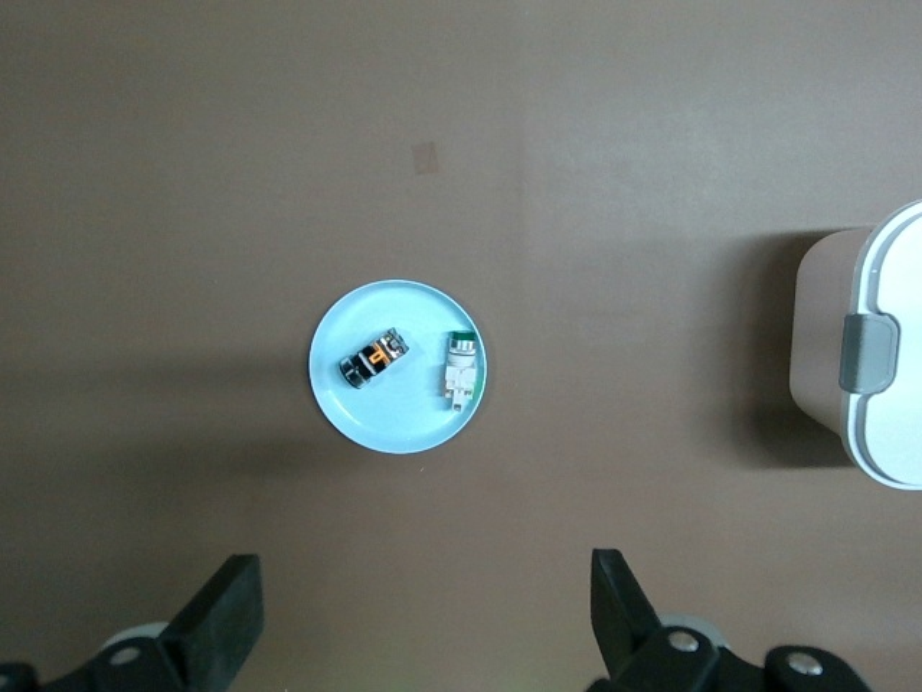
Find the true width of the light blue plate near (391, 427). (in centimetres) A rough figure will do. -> 19
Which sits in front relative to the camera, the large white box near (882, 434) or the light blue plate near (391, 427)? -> large white box
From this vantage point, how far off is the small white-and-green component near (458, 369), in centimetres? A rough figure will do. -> 57
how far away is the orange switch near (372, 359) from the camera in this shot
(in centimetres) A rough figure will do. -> 56
